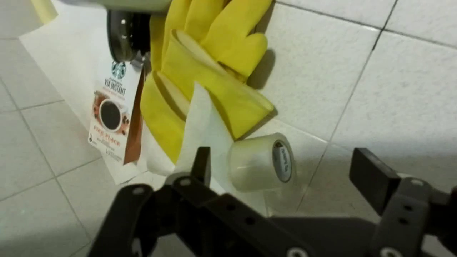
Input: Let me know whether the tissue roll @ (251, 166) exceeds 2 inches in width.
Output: Yes
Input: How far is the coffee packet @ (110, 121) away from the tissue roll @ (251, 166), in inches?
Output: 9.8
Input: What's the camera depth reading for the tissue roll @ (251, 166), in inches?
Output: 9.7
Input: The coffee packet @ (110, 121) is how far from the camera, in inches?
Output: 15.4
